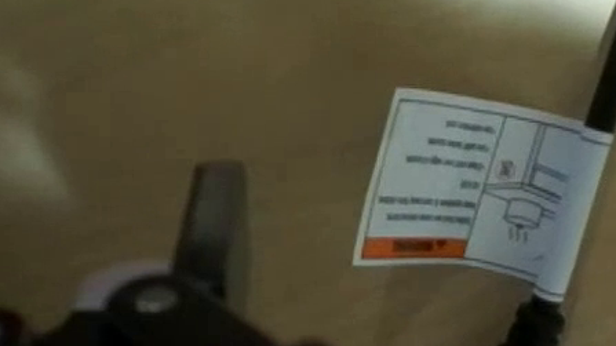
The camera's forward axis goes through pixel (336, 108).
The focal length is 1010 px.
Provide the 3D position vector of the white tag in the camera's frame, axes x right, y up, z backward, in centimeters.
(3.9, -1.7, -26.7)
